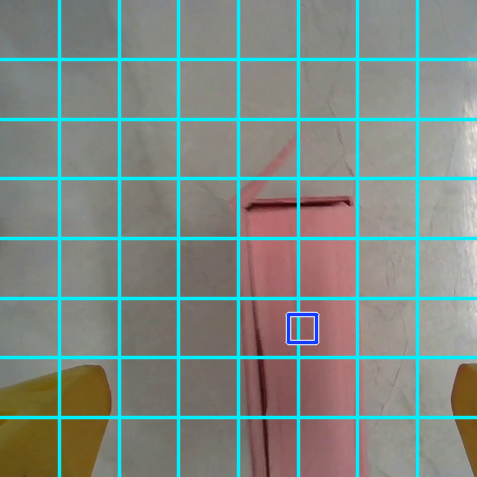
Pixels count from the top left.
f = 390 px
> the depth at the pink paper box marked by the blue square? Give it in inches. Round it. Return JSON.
{"answer_in": 6}
